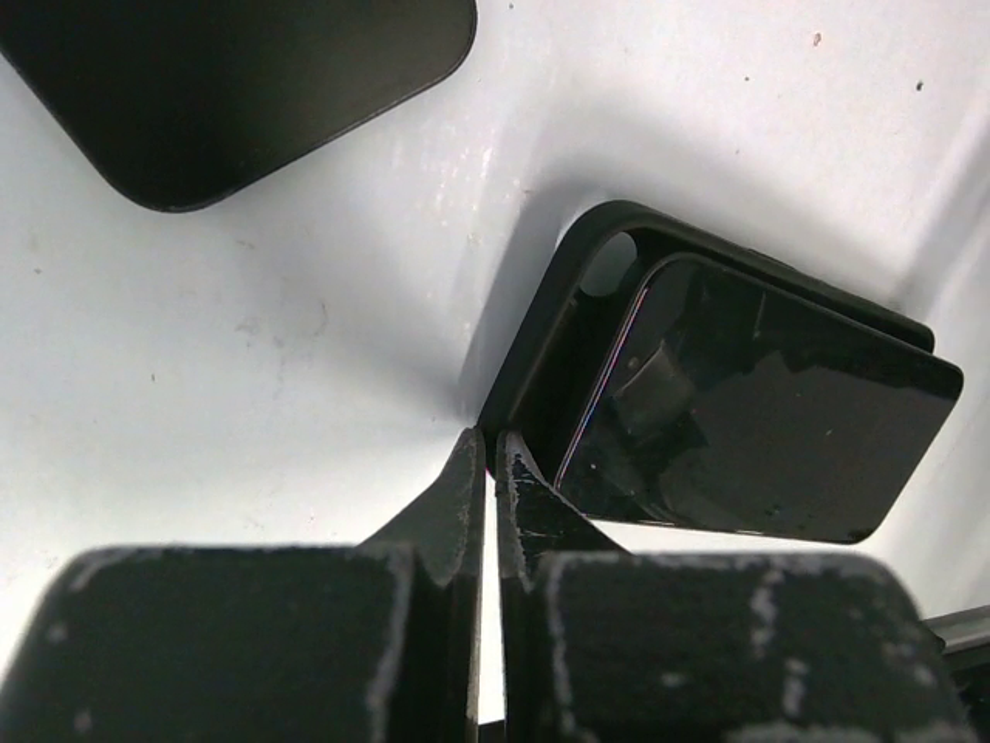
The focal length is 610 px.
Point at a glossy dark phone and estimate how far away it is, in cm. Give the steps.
Position in the image: (751, 410)
Edge pixels: (715, 530), (812, 305)
Size in pixels = √((812 - 715)² + (530 - 305)²) = 245 px
Physical size ≈ 6.8 cm
Distance = focal length × physical size / size in pixels = 610 × 6.8 / 245 = 16.9 cm
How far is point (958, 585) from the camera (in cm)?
31.9
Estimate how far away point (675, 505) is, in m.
0.163
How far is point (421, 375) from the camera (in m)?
0.140
